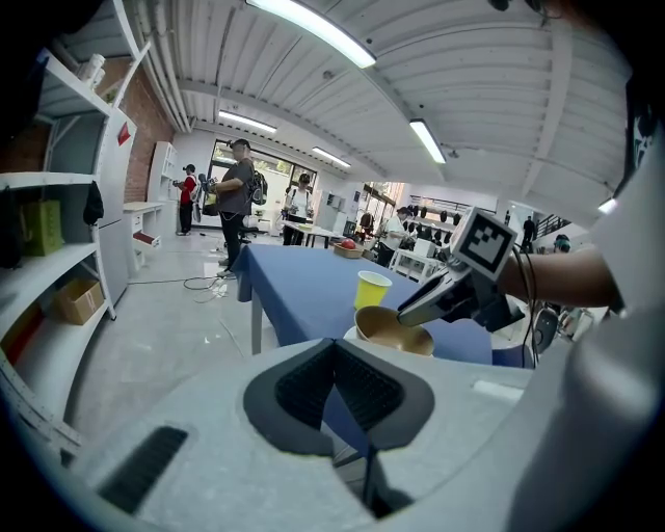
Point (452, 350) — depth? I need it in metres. approx. 0.25m
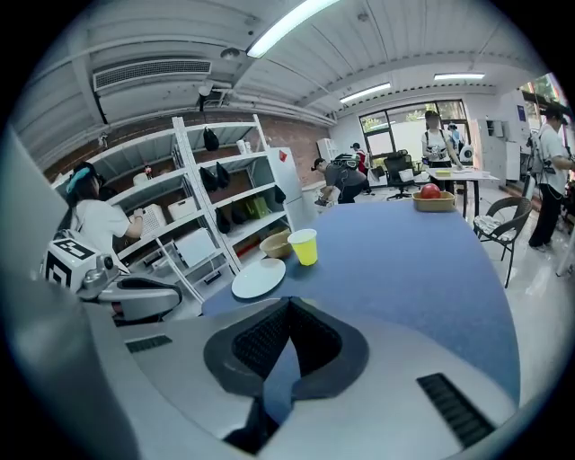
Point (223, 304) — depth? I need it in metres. approx. 0.30m
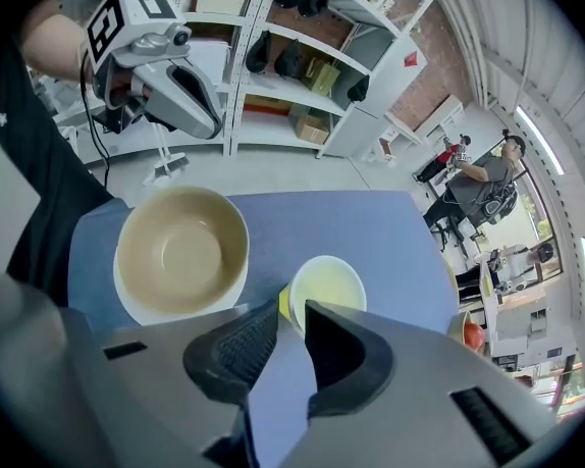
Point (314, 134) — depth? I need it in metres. approx. 1.36m
